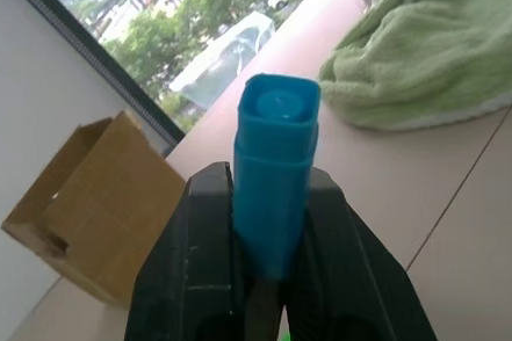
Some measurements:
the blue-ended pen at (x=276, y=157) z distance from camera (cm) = 6.3
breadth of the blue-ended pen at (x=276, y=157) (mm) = 11
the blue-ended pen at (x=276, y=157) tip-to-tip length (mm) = 30
